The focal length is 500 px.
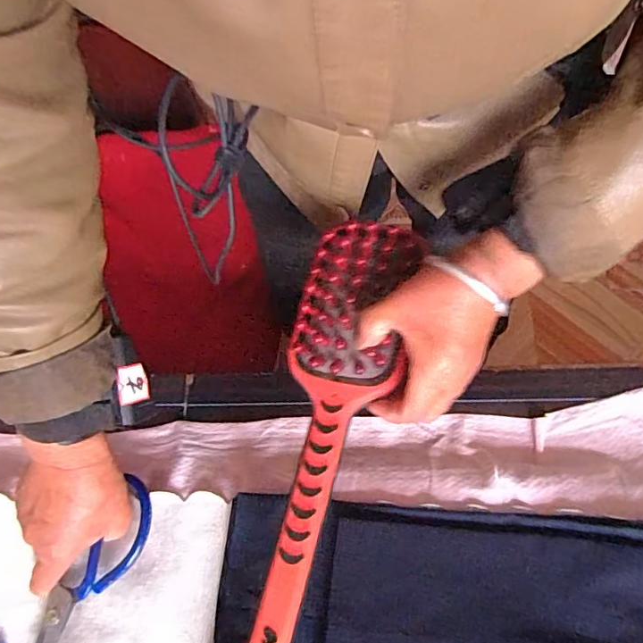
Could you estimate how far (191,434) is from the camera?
44.8 centimetres

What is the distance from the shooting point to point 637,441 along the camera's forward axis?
0.420 metres

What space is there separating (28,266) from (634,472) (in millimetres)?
459

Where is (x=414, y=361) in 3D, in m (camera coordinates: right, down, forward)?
(0.061, 0.027, 0.315)

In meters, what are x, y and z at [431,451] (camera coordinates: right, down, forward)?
(0.097, 0.115, 0.419)

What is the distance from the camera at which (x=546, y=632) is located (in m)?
0.339

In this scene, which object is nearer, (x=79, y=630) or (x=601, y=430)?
(x=79, y=630)

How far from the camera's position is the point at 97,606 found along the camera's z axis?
1.249 feet

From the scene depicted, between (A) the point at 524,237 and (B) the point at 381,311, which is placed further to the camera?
(B) the point at 381,311

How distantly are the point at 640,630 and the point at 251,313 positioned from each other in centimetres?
59.9

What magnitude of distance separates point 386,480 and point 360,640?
0.395 ft

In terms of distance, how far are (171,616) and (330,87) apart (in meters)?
0.376

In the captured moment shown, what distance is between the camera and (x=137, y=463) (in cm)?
43.4

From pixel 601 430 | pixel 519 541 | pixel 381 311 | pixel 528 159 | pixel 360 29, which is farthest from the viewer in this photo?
pixel 601 430

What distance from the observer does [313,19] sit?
0.168 metres

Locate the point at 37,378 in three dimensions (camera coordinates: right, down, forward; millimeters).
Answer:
(-161, 35, 295)

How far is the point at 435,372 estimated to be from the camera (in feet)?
1.031

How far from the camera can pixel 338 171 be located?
0.391m

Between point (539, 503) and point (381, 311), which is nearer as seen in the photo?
point (381, 311)

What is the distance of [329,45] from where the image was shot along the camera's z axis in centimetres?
17.8

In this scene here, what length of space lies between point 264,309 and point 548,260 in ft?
1.754

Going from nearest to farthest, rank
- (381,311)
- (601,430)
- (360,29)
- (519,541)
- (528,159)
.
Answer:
(360,29) < (528,159) < (381,311) < (519,541) < (601,430)
